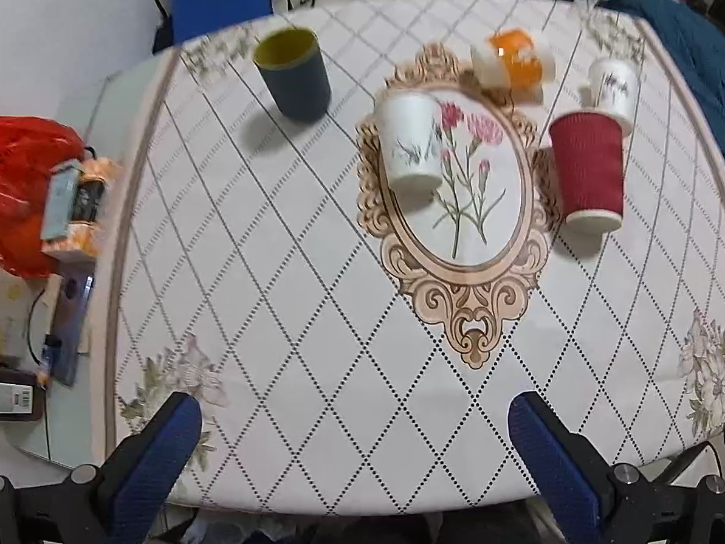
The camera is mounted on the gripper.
[request] Determine whether the white floral cup near 410,142 is narrower than 1 in. Return JSON.
[reply] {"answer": false}
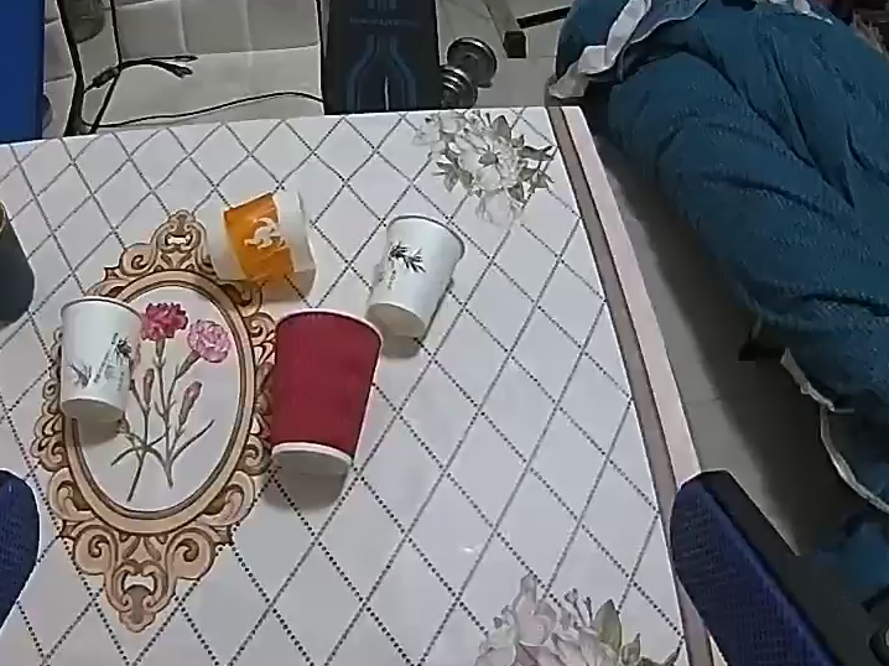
[request] Determine whether the red ribbed cup near 320,390 is narrower than 1.2 in. Return JSON.
[reply] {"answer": false}
